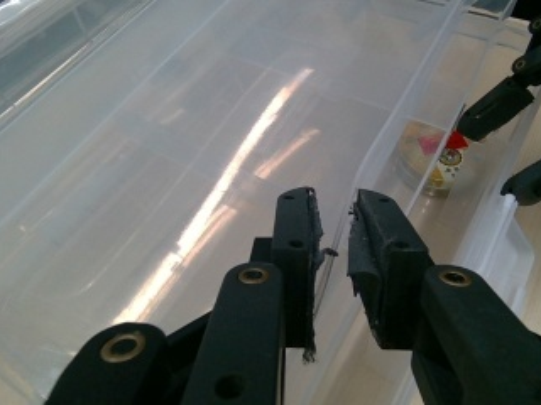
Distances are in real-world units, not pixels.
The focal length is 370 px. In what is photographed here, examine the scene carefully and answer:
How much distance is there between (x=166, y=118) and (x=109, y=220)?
114 mm

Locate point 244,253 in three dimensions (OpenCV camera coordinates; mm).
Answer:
(-20, 40, 291)

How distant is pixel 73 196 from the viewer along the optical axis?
0.341 meters

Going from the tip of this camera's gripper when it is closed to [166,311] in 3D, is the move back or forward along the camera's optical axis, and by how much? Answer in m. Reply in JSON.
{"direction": "forward", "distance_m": 0.163}

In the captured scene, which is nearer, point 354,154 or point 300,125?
point 354,154

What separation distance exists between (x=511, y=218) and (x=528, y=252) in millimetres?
50

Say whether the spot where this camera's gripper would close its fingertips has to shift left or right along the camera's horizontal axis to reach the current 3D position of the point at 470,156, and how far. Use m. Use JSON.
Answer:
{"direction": "right", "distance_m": 0.155}

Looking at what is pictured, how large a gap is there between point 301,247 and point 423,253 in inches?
1.02

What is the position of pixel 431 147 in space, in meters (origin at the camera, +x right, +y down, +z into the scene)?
(0.129, -0.044, 0.282)

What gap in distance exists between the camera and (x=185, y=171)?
33.8cm

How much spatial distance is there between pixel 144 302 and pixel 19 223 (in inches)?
5.73

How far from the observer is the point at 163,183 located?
335 mm

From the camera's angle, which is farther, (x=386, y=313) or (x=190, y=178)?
(x=190, y=178)

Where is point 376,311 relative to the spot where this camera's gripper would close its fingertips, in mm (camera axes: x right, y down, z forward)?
(4, 17, -30)

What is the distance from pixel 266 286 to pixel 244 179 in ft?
0.840

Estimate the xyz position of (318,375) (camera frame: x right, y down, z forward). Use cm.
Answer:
(3.1, 11.2, 23.4)

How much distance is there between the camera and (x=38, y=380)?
0.858 ft

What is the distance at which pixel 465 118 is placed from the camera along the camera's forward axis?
8.40 inches

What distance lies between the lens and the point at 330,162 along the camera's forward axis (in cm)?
31.0

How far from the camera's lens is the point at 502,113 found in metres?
0.204

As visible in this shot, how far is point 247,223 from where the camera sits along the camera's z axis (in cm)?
30.3

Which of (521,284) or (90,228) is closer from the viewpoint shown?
(521,284)

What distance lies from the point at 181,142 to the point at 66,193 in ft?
0.362

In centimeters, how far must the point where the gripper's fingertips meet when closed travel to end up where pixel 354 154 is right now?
20.7

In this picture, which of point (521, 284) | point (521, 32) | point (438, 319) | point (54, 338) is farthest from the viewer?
point (521, 32)

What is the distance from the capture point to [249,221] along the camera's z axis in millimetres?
304

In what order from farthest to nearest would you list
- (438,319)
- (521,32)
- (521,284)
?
(521,32), (521,284), (438,319)
